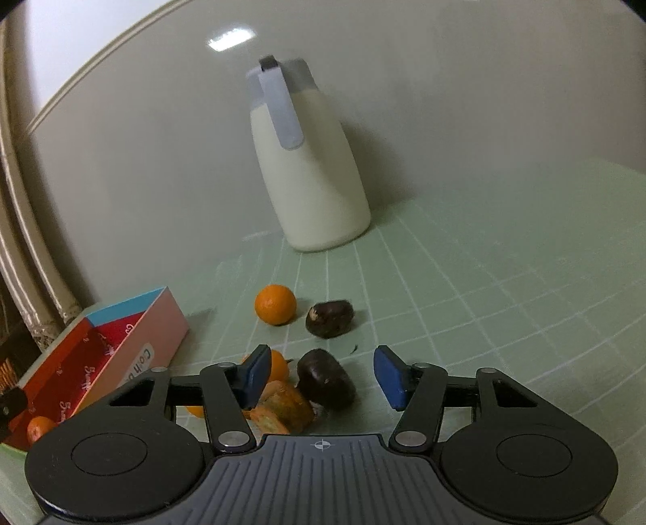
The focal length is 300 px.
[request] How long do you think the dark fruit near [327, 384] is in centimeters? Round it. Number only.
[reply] 4
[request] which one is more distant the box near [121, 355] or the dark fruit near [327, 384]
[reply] box
